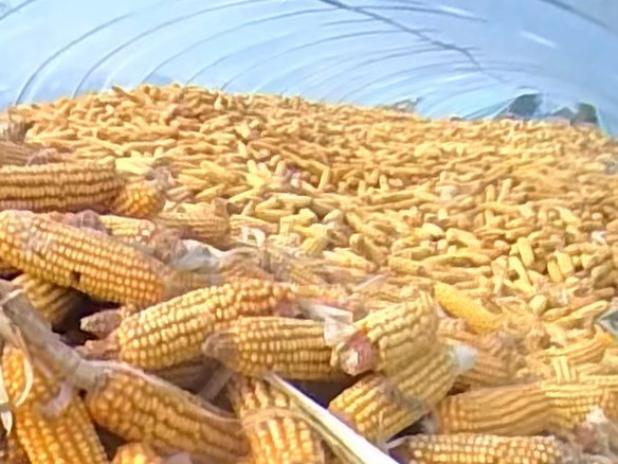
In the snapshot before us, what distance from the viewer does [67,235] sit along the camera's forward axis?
54.4 centimetres

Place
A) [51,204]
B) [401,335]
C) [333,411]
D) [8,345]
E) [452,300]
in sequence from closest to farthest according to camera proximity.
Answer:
[8,345] < [333,411] < [401,335] < [51,204] < [452,300]

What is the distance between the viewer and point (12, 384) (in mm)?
458

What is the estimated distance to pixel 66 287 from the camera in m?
0.557

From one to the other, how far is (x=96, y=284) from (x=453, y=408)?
0.306 m

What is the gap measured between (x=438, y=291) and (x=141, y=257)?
0.946 metres

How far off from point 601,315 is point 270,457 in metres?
2.534

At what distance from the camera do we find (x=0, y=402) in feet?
1.499

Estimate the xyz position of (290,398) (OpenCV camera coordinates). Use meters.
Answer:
(-0.013, 0.119, 0.519)

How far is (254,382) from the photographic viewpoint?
55.1cm

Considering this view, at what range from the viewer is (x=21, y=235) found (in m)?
0.536

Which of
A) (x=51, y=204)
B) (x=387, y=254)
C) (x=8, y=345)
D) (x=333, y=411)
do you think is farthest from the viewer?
(x=387, y=254)

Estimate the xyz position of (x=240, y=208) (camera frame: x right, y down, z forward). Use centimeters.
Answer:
(-25.6, -8.9, 270.7)

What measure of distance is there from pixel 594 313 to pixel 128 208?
245.2 centimetres

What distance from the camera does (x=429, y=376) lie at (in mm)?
596

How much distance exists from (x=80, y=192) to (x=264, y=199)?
2.139 meters

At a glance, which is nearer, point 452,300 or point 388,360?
point 388,360

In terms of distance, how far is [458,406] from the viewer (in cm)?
60.7

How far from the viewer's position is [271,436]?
482mm

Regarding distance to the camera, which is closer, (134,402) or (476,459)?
(134,402)

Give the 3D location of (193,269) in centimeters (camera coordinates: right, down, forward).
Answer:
(-10.0, 3.2, 62.2)

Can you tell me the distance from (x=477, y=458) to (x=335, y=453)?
0.411 feet

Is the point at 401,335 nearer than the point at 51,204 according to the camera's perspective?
Yes
